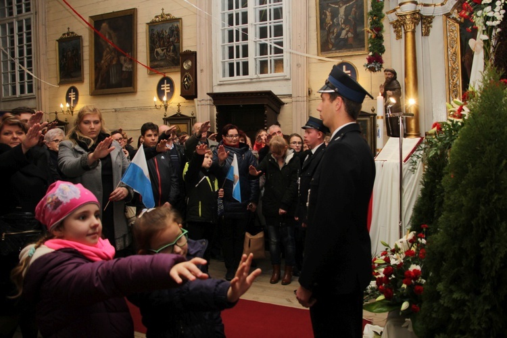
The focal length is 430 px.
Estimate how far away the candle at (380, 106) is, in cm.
626.6
